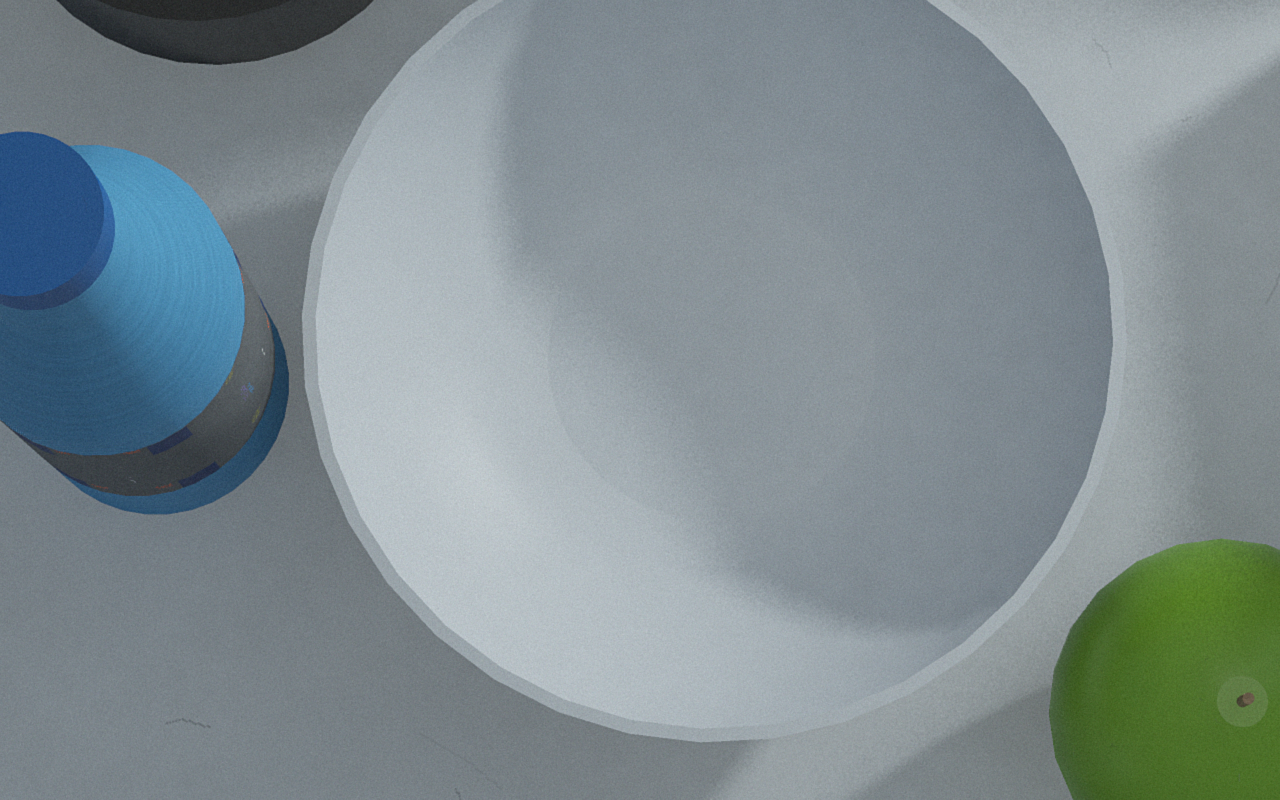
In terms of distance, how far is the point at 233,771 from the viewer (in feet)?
3.418

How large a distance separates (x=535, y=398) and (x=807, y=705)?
0.332 ft

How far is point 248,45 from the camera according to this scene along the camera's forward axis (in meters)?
1.046

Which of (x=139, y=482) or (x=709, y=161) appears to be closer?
(x=139, y=482)

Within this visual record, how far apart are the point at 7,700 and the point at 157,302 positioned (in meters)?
0.188

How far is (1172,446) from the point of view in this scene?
105.1 centimetres

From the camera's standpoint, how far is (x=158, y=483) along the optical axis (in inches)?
39.06

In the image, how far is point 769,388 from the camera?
1049 mm

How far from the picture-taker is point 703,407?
3.439 feet

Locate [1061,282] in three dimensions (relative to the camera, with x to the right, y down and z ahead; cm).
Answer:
(9.4, -2.6, 102.5)

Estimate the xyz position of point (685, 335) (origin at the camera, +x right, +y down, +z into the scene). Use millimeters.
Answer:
(10, -15, 1050)

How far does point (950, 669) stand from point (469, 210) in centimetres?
15.1

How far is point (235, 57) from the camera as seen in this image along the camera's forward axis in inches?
41.60

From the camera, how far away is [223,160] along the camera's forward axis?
41.74 inches

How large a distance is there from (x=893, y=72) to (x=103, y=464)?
0.683 ft
